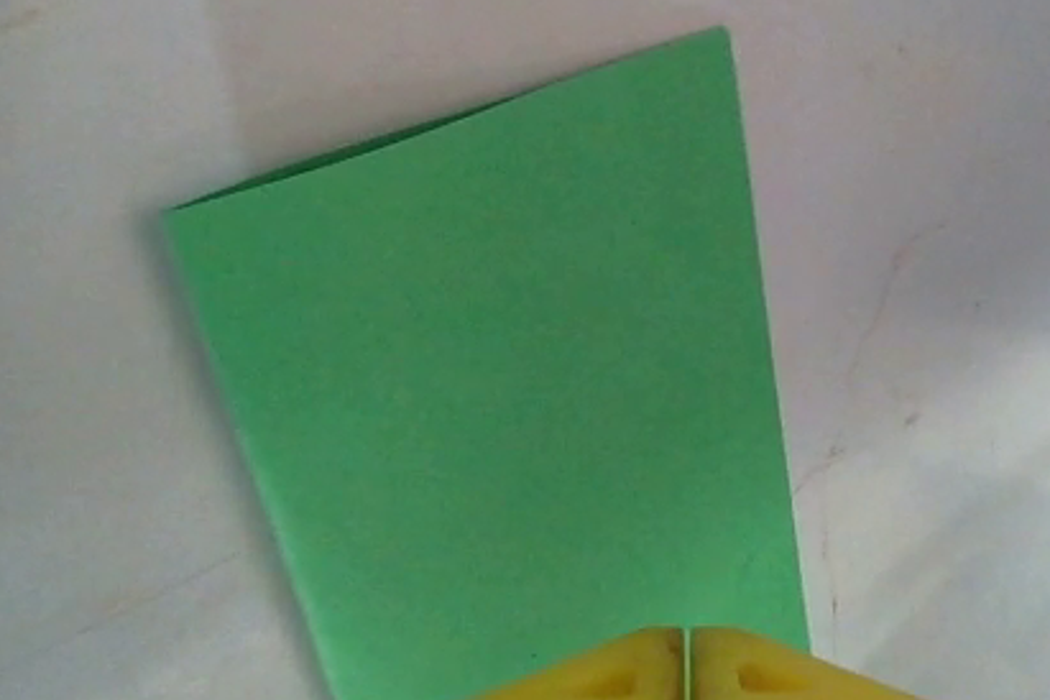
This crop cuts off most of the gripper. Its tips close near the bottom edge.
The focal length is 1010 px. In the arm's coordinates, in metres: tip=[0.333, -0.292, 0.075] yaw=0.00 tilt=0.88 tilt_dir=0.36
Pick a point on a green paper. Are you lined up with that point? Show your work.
Green paper: at (484, 320)
Going straight down, the gripper lands at: (361, 527)
Error right in the picture ≈ 0.020 m
Error up in the picture ≈ 0.025 m
Picture right, in the arm's axes = (cos(yaw), sin(yaw)) = (cos(0.00), sin(0.00)) = (1.000, 0.000)
Picture up, in the arm's axes = (-sin(yaw), cos(yaw)) = (0.000, 1.000)
Move = error right × picture right + error up × picture up = 0.020 × (1.000, 0.000) + 0.025 × (0.000, 1.000) = (0.020, 0.025) m
New position = tip + move = (0.333, -0.292) + (0.020, 0.025) = (0.353, -0.267) m
Length of the move = √(0.020² + 0.025²) = 0.032 m
Lined up (within 0.02 m)? 0.032 ≥ 0.02, so no
